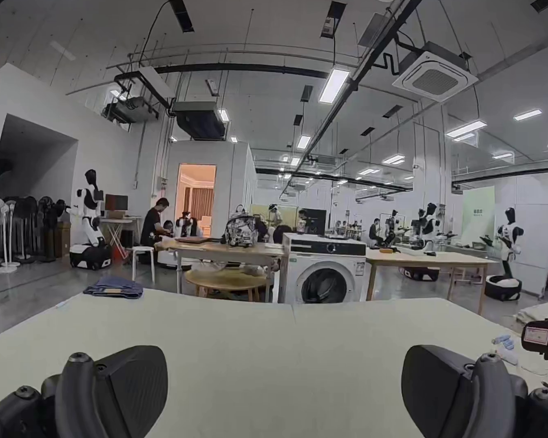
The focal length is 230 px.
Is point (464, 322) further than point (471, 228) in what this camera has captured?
No

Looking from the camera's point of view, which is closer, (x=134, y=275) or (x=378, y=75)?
(x=134, y=275)

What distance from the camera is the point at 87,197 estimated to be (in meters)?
2.84

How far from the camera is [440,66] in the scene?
221.0 cm

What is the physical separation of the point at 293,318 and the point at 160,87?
4.76m

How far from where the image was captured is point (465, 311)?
910 mm

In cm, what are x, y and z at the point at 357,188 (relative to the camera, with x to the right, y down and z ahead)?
(312.0, -117.8, 829.0)

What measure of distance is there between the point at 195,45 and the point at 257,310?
625.0 cm

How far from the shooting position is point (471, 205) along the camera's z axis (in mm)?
4113

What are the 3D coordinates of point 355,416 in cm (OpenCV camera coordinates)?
(17.9, 43.4, 36.6)

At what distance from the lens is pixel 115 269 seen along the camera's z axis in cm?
318.1

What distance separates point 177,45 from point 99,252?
513.2cm

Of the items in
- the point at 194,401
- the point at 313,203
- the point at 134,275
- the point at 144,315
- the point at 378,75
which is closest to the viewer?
the point at 194,401

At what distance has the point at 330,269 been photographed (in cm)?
164.5

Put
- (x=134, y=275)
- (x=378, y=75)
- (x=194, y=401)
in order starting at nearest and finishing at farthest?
(x=194, y=401)
(x=134, y=275)
(x=378, y=75)

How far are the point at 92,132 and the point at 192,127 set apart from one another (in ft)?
8.24

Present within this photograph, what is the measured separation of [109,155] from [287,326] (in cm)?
590.0

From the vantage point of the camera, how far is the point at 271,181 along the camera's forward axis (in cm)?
855.5

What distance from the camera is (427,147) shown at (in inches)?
233.26

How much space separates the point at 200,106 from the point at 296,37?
277.4 centimetres

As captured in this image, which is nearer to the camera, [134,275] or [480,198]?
[134,275]

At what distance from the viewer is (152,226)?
3.62m

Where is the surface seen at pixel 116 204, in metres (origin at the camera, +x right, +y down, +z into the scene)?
(-3.638, -0.400, 4.577)
